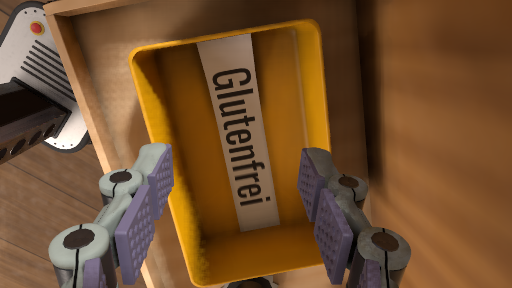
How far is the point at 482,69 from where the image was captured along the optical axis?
0.15 meters

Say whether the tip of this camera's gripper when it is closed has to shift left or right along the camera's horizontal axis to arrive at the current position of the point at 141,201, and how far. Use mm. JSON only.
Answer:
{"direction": "left", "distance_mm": 30}

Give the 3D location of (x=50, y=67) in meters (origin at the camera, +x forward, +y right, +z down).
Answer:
(1.125, -0.729, -0.271)

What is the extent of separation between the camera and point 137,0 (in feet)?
0.81

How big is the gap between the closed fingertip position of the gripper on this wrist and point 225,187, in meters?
0.18

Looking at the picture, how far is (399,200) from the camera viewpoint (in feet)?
0.87

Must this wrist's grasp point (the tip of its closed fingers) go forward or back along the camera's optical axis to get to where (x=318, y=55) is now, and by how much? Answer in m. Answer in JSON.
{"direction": "forward", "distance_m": 0.080}

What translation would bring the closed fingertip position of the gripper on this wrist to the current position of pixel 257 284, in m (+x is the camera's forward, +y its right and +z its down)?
(0.215, 0.010, 0.139)

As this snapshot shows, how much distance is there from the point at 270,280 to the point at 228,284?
47 mm

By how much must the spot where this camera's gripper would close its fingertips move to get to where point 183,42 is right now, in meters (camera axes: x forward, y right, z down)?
(0.069, -0.039, -0.084)

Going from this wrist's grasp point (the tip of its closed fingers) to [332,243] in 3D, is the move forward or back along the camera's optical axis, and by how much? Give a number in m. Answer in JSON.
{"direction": "back", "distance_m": 0.033}

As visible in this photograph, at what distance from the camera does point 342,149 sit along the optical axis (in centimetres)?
31.7

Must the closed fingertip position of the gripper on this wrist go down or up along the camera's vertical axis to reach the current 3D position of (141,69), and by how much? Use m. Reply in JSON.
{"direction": "up", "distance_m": 0.071}

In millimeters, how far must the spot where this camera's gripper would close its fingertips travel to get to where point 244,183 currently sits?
178

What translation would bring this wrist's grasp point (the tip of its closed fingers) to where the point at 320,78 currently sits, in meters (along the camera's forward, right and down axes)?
(0.086, 0.054, -0.064)

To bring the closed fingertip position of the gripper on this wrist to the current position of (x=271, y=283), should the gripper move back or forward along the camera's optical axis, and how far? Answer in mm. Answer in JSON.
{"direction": "forward", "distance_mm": 221}

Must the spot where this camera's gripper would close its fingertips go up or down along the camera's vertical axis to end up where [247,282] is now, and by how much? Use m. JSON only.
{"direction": "down", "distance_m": 0.137}

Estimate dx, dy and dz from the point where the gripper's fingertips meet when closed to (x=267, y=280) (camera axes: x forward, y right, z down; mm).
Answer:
(218, 21, 136)
